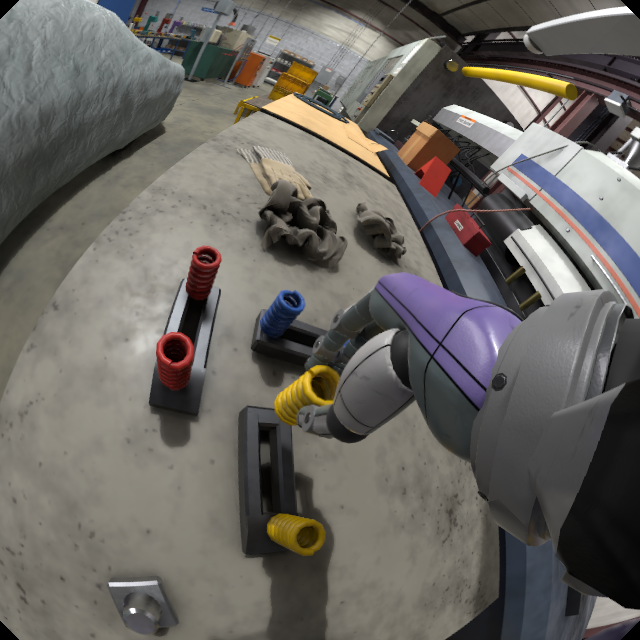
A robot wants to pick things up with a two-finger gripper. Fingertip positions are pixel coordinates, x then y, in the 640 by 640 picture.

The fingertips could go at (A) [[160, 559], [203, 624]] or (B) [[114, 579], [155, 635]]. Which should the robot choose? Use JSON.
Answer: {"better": "B", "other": "misses"}

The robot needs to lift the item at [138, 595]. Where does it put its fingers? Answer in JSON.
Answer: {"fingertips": [[106, 612], [176, 590]]}

